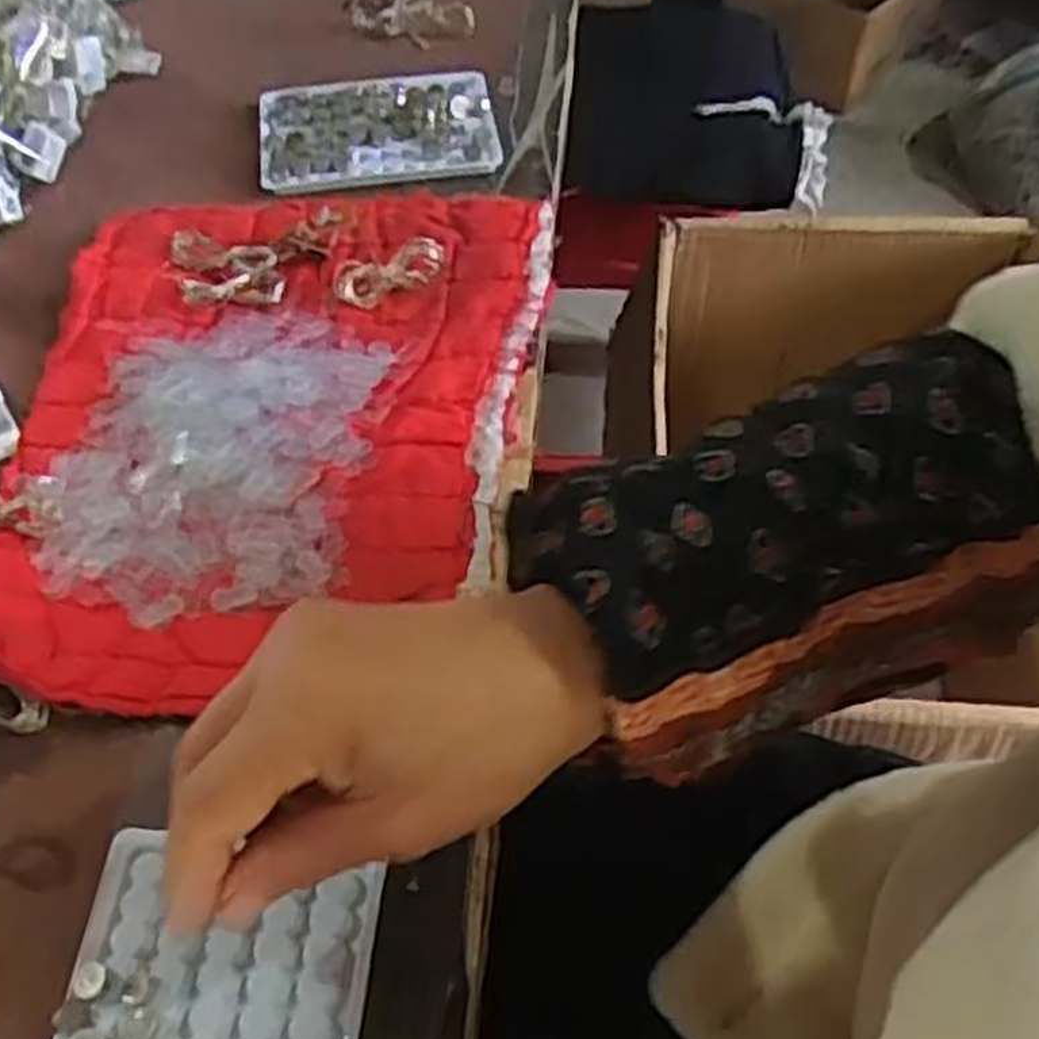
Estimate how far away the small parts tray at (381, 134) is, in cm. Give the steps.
Edges: (258, 144), (497, 123)
Real span ≈ 13.5 cm
Span in pixels = sqrt((497 - 258)^2 + (144 - 123)^2) = 240 px
Focal length ≈ 1040 px
Distance = focal length * real span / span in pixels = 1040 * 13.5 / 240 = 58.5 cm
